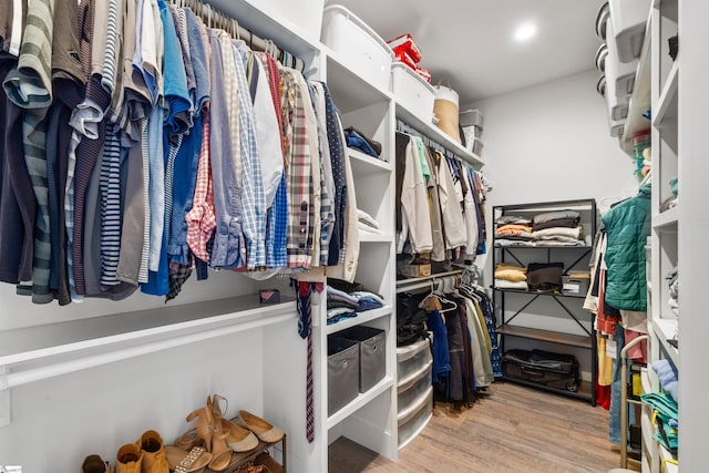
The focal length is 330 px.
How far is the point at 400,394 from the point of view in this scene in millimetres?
1939

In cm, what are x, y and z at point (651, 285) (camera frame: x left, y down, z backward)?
(-112, 18, -124)

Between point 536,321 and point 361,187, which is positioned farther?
point 536,321

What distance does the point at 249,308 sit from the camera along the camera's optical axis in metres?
1.22

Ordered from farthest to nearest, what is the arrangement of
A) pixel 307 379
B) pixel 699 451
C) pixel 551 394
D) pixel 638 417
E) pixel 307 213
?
1. pixel 551 394
2. pixel 638 417
3. pixel 307 379
4. pixel 307 213
5. pixel 699 451

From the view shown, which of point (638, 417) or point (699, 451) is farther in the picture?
point (638, 417)

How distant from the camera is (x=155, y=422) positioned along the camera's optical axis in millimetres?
1251

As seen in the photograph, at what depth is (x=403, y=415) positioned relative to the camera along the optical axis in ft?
6.29

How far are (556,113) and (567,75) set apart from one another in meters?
0.30

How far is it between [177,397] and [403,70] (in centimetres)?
198

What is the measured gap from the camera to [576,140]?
9.15 feet

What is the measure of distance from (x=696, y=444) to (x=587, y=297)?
72.7 inches

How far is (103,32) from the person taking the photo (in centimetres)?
71

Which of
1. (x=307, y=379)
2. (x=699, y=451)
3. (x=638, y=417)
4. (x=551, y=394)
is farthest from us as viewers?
(x=551, y=394)

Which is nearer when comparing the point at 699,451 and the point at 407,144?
the point at 699,451

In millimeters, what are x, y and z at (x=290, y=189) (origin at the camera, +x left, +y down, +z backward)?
(203, -148, -1056)

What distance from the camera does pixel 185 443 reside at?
125 centimetres

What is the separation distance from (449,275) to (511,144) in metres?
1.43

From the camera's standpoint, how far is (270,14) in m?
1.15

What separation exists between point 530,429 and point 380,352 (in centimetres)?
118

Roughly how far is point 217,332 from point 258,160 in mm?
580

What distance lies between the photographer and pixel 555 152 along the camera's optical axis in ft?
9.45

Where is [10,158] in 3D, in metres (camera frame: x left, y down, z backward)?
(0.65, -0.15, -0.62)
